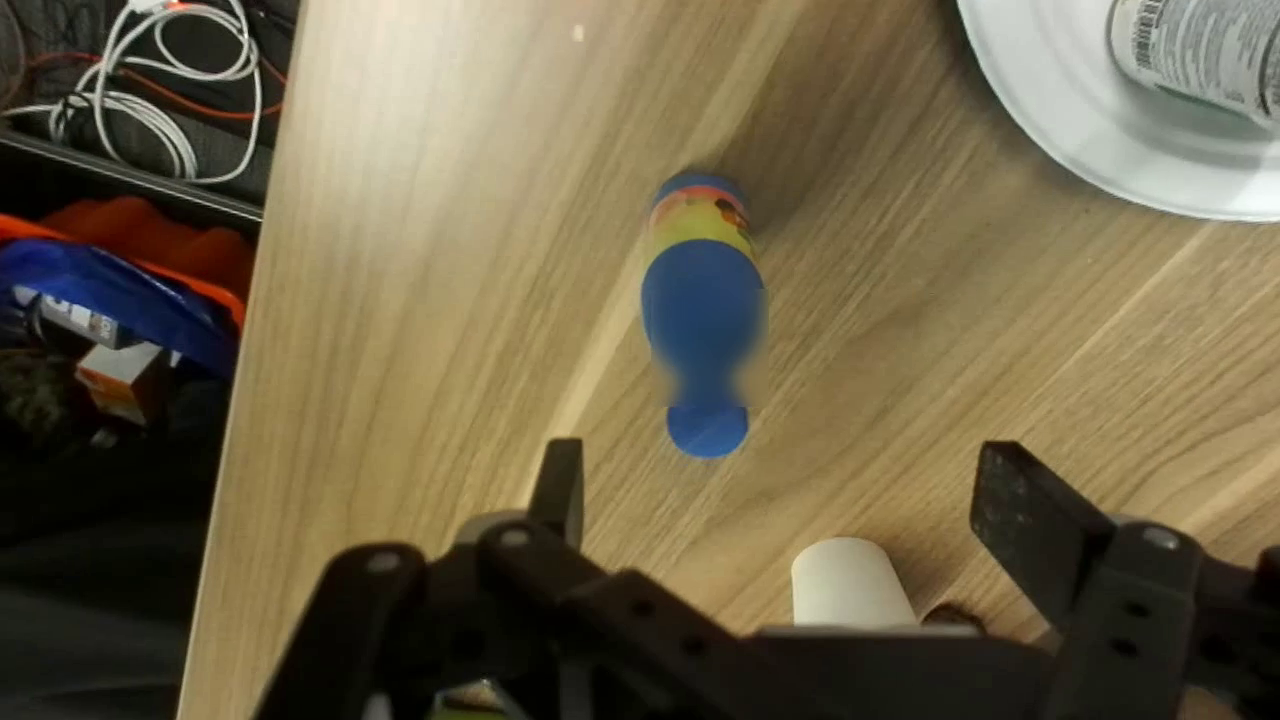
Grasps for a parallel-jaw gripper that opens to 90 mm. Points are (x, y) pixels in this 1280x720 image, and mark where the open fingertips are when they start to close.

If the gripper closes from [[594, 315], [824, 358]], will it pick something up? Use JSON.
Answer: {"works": true}

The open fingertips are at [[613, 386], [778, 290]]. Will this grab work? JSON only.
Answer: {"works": true}

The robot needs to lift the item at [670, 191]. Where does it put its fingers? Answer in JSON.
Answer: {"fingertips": [[626, 335], [787, 344]]}

